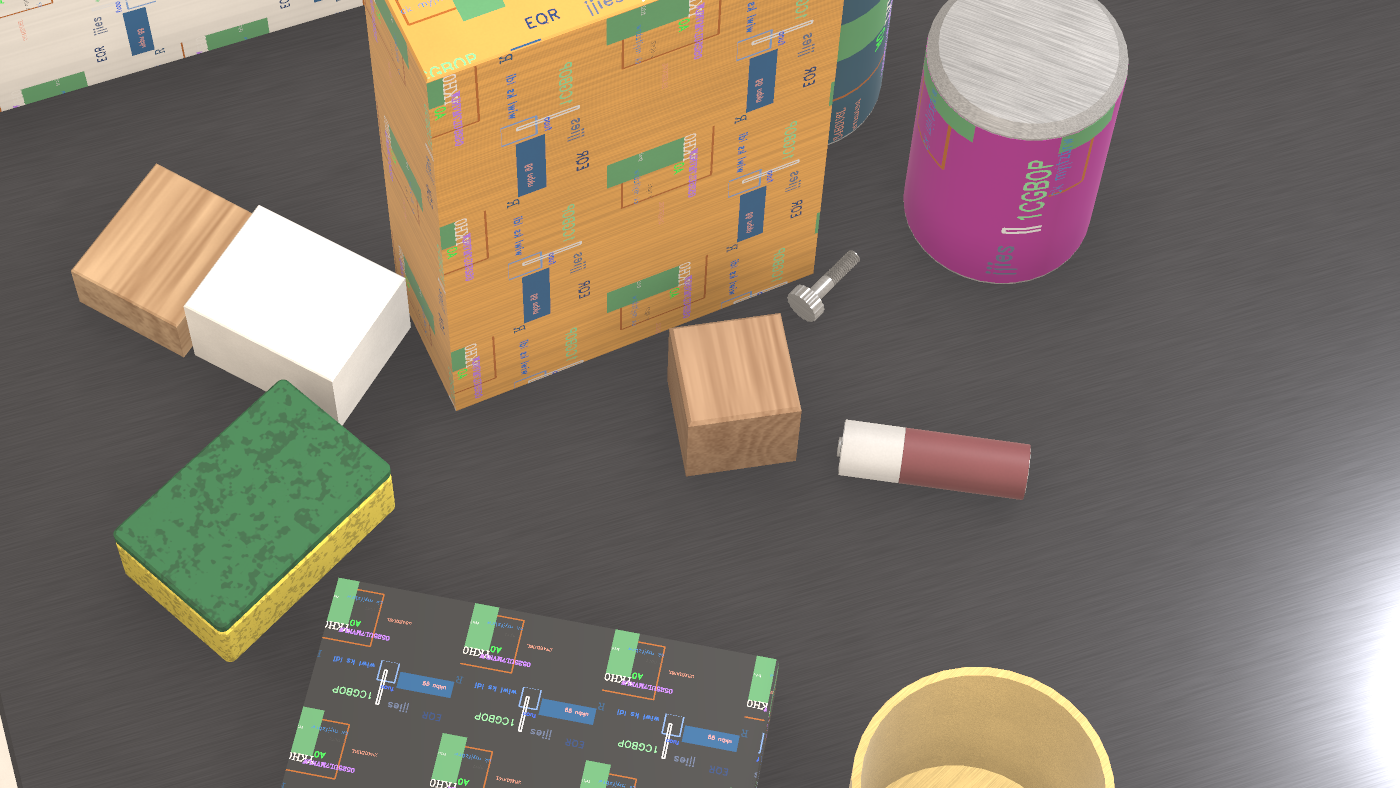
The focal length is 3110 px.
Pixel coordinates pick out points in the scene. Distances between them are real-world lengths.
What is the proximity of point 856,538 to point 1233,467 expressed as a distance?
0.15m

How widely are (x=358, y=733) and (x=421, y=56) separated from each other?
0.24m

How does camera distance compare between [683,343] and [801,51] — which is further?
[683,343]

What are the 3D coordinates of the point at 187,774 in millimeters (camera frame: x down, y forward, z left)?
(135, 1106, 182)

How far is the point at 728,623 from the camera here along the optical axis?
3.740 feet

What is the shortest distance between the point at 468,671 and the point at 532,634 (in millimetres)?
26

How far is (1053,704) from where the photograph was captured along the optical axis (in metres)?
1.04

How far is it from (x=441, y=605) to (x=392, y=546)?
2.11 inches

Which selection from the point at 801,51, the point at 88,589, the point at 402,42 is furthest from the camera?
the point at 88,589

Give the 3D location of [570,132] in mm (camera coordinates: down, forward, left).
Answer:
(-88, 1049, 44)

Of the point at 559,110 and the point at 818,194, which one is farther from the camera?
the point at 818,194

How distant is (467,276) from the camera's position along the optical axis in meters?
1.10

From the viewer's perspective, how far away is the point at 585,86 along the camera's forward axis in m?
1.03

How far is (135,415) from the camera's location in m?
1.18

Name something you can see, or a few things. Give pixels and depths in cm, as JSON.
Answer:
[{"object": "battery", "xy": [934, 459], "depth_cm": 115.3}, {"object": "can", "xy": [1012, 133], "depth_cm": 111.9}]

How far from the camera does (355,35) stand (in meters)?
1.26

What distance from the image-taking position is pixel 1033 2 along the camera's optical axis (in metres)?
1.14

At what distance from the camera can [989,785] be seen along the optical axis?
1108 millimetres
